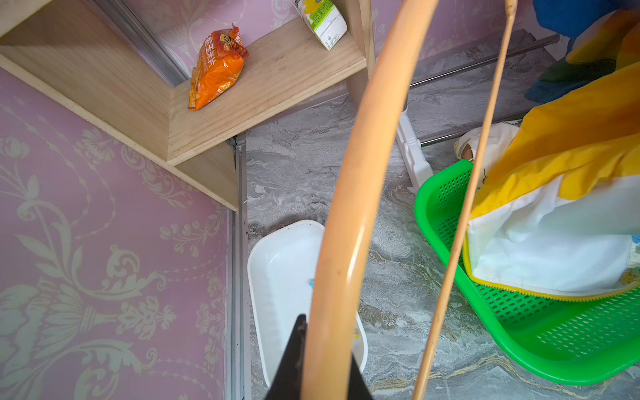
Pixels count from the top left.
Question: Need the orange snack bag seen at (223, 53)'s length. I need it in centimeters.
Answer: 16.2 centimeters

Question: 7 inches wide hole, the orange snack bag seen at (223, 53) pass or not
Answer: yes

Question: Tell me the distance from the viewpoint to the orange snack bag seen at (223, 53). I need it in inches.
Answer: 14.6 inches

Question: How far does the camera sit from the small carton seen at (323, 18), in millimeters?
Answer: 335 millimeters

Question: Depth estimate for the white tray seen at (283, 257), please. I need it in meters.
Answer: 0.471 meters

